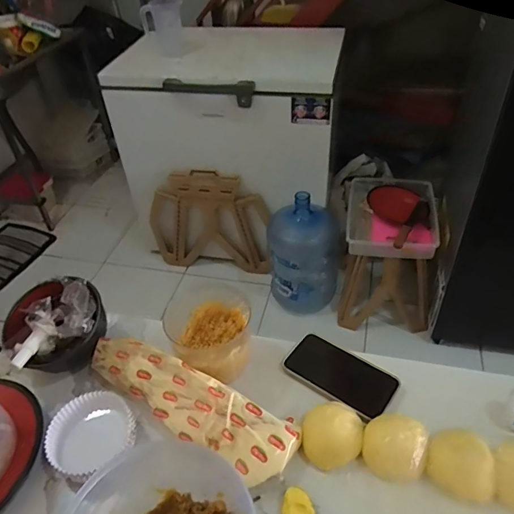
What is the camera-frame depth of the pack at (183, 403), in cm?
56.7
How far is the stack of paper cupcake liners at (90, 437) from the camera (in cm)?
55.8
